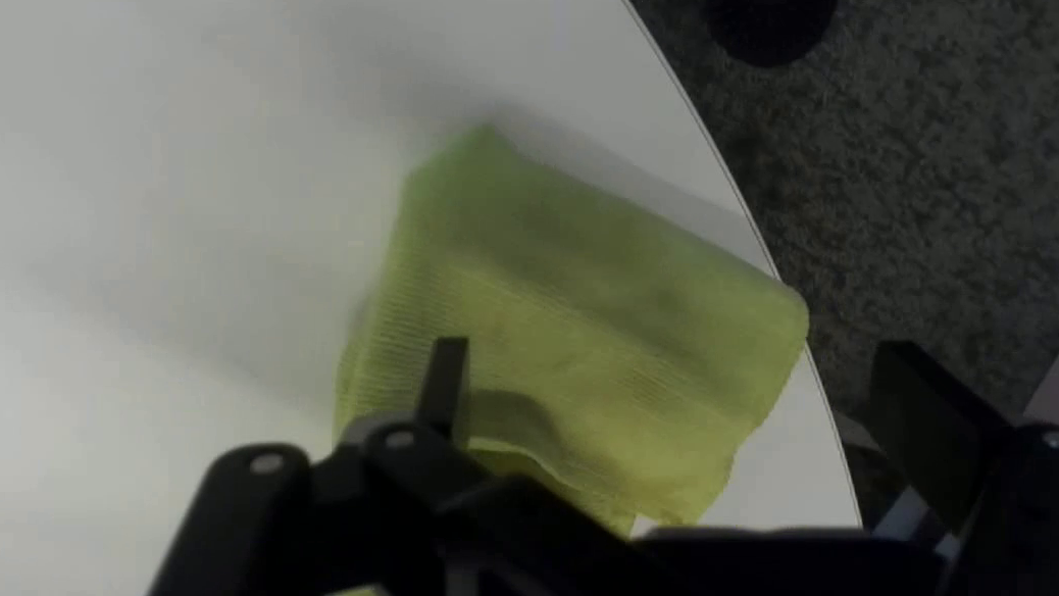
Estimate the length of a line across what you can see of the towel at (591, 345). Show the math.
Actual span ≈ 13.0 cm
Edge pixels: (382, 268), (769, 411)
Span in pixels = √((769 − 382)² + (411 − 268)²) = 413 px
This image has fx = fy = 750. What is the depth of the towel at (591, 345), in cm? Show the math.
Distance = focal length × actual span / span in pixels = 750 × 13.0 / 413 = 23.6 cm
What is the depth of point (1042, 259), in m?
1.205
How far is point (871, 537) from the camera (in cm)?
9.7
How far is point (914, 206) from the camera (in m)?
1.121
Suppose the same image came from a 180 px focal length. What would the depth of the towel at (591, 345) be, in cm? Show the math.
Distance = focal length × actual span / span in pixels = 180 × 13.0 / 413 = 5.7 cm
